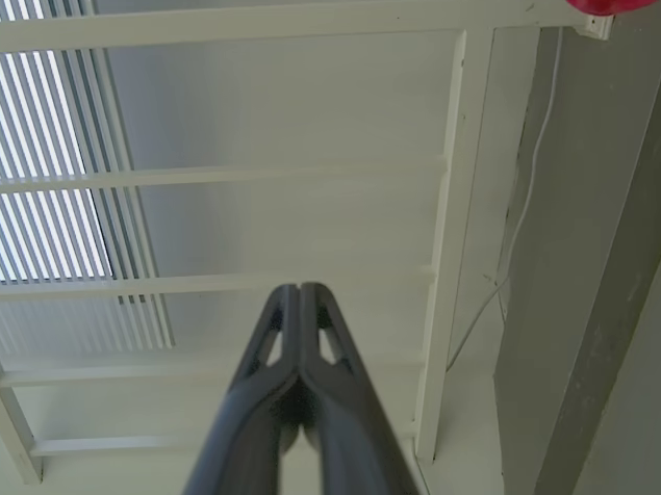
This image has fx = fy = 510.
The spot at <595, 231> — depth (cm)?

roughly 74.1 centimetres

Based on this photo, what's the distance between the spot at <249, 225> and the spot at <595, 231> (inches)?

roughly 25.2 inches

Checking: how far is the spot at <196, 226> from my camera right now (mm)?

roughly 1065 millimetres

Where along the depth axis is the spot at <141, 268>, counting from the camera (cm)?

roughly 97.2 centimetres

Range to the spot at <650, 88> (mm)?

roughly 614 millimetres

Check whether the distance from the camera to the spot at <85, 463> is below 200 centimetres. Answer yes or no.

yes

